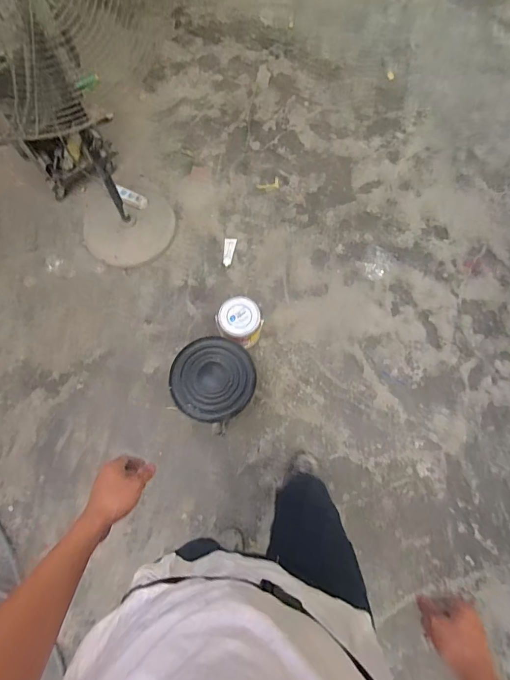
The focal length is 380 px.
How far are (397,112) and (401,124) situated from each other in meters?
0.085

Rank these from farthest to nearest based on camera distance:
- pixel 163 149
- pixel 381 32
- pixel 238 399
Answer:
pixel 381 32, pixel 163 149, pixel 238 399

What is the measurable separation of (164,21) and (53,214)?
1.410 meters

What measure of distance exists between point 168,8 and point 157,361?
216.1 cm

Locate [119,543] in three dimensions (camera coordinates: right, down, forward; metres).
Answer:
(-0.461, 0.687, 1.328)

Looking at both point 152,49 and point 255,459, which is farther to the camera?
point 152,49

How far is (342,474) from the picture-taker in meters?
1.410

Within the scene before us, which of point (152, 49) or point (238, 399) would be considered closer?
point (238, 399)

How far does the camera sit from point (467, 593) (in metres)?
1.290

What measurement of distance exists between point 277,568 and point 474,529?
1113 mm

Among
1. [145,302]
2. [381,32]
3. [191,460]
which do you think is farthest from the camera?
[381,32]

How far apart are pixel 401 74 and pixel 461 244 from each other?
1012 mm

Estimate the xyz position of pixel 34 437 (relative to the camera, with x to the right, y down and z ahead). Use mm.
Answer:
(-833, 366, 1457)

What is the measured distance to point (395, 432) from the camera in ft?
4.751

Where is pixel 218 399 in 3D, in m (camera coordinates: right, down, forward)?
(-0.121, 0.194, 1.278)

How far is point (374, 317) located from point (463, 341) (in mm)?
355

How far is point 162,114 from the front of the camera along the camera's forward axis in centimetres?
189.4

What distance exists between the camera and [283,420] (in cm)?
146.2

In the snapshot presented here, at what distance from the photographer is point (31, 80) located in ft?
4.212

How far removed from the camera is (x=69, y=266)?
1.667 meters

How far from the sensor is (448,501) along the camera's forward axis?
137.5cm

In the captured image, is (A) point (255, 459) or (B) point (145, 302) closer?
(A) point (255, 459)

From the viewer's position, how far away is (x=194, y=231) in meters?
1.714
